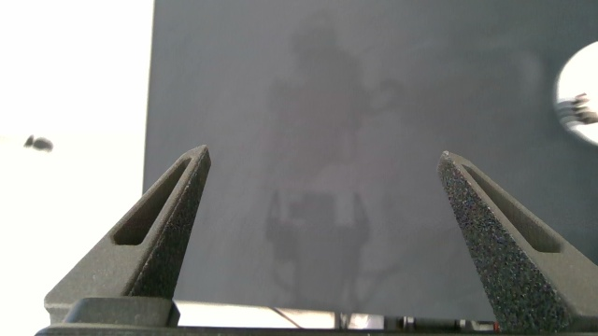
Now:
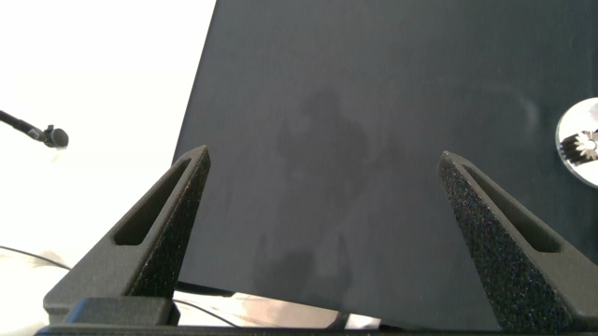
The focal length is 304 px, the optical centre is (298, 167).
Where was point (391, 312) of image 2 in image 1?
[390, 309]
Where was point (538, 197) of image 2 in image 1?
[540, 170]
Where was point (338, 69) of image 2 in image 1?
[304, 52]
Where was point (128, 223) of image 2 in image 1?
on the gripper
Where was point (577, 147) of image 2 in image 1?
[584, 110]
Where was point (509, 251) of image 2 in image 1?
on the gripper
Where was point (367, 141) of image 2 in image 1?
[346, 133]
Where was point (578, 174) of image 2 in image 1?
[585, 138]
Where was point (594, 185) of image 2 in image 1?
out of view
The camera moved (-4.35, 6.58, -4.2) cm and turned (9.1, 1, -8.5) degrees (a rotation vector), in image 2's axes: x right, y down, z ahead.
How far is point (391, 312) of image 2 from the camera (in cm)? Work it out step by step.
In image 1: (390, 309)
Lens distortion: small
Corrected for the turn = (390, 309) rotated by (-9.1, -1, 8.5) degrees = (365, 385)
Shift in y = 385 − 312 = 73 px
Pixels from centre = 385 − 167 = 218 px
Depth = (focal length × move down − pixels from centre × move ahead) ÷ shift = (304 × 6.58 − 218 × (-4.2)) ÷ 73 = (2000.32 − (-915.6)) ÷ 73 = 2915.92 ÷ 73 = 39.9 cm
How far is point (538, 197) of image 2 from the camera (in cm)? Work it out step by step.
In image 1: (540, 170)
Lens distortion: small
Corrected for the turn = (540, 170) rotated by (-9.1, -1, 8.5) degrees = (530, 254)
Shift in y = 254 − 197 = 57 px
Pixels from centre = 254 − 167 = 87 px
Depth = (focal length × move down − pixels from centre × move ahead) ÷ shift = (304 × 6.58 − 87 × (-4.2)) ÷ 57 = (2000.32 − (-365.4)) ÷ 57 = 2365.72 ÷ 57 = 41.5 cm
